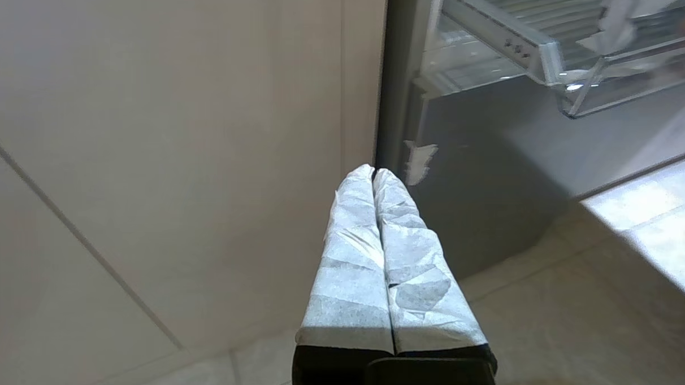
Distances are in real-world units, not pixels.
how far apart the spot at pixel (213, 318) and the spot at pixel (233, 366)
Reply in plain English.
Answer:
Going straight from the spot at pixel (213, 318) to the spot at pixel (233, 366) covers 8.2 in.
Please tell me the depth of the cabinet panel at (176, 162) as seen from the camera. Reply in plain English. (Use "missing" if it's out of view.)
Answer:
The range from the camera to the cabinet panel at (176, 162) is 21.9 in.
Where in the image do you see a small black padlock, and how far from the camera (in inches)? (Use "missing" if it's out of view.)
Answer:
missing
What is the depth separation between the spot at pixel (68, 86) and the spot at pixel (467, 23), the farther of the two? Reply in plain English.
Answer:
Compared with the spot at pixel (68, 86), the spot at pixel (467, 23) is farther from the lens by 5.1 in.
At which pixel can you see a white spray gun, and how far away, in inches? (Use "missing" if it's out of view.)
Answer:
missing
